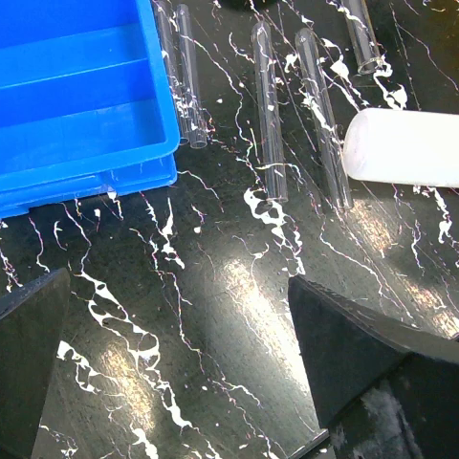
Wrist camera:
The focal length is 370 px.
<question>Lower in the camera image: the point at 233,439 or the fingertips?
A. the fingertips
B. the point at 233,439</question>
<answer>B. the point at 233,439</answer>
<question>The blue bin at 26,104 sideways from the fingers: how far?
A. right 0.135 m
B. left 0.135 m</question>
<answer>B. left 0.135 m</answer>
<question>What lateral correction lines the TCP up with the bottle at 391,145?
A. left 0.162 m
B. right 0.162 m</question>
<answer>B. right 0.162 m</answer>
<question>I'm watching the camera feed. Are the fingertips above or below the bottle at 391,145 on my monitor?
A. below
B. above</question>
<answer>A. below</answer>
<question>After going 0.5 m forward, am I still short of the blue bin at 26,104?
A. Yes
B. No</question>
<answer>B. No</answer>
